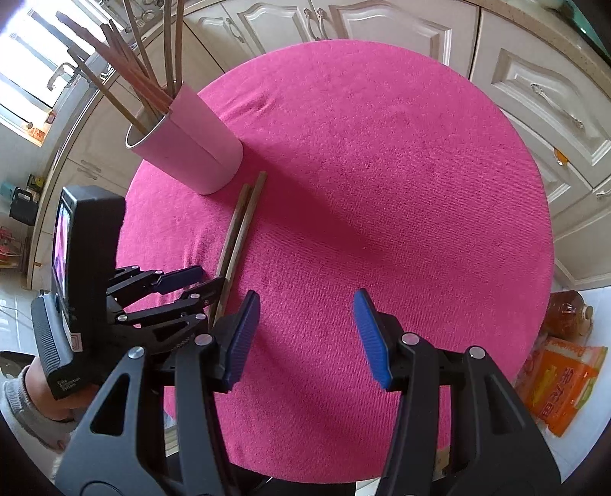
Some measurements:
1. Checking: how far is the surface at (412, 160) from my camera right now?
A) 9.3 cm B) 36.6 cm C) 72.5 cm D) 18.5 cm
D
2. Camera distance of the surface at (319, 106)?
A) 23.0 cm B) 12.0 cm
A
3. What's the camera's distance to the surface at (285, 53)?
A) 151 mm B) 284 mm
B
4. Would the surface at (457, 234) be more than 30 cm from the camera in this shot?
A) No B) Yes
A
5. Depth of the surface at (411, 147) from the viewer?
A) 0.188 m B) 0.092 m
A
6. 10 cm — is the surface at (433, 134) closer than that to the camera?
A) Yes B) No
B
